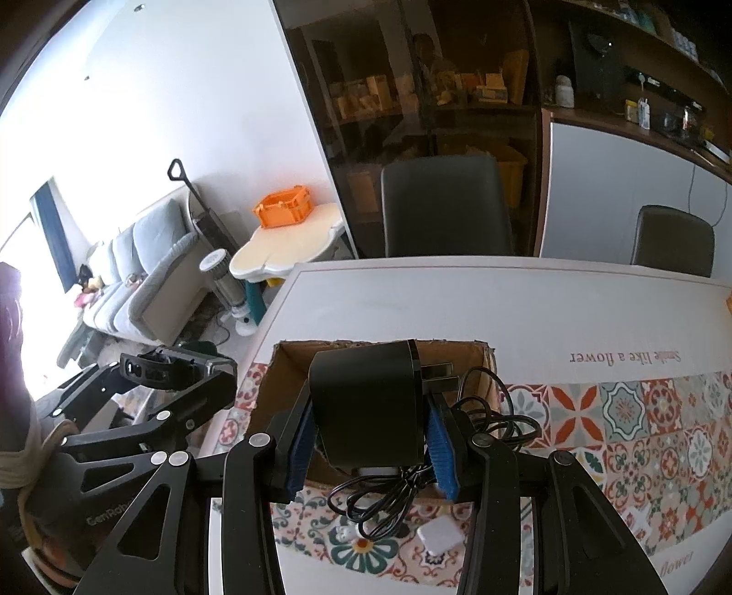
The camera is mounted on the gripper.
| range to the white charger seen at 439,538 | 23.2 cm |
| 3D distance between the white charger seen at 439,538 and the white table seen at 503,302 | 39.0 cm |
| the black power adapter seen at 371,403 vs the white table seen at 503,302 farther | the white table |
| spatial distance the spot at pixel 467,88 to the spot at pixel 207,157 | 155.1 cm |
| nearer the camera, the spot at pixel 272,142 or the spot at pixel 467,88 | the spot at pixel 467,88 |
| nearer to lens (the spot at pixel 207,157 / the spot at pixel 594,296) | the spot at pixel 594,296 |
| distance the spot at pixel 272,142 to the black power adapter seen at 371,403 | 162.5 cm |
